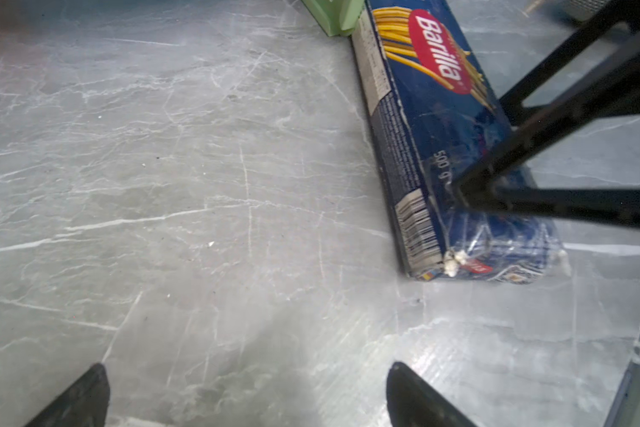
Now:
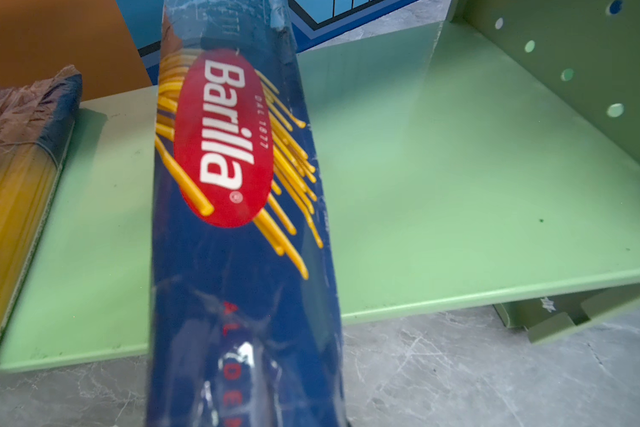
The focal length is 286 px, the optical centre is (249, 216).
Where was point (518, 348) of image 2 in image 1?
[336, 47]
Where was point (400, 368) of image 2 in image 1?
[250, 72]
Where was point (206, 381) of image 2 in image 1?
moved
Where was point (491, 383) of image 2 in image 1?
[318, 69]
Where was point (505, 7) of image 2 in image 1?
out of view
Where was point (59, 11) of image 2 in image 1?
out of view
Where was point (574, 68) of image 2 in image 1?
out of view
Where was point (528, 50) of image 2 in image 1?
out of view
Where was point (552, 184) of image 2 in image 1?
out of view
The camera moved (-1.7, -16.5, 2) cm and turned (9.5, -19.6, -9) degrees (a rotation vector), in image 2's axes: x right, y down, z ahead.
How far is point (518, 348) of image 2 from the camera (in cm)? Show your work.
Match in image 1: (336, 47)
Lens distortion: small, but non-square pixels can throw off triangulation
Depth by eye ≈ 20.3 cm
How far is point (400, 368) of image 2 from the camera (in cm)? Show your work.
Match in image 1: (250, 72)
Lens distortion: small, but non-square pixels can throw off triangulation
Depth by eye ≈ 20.7 cm
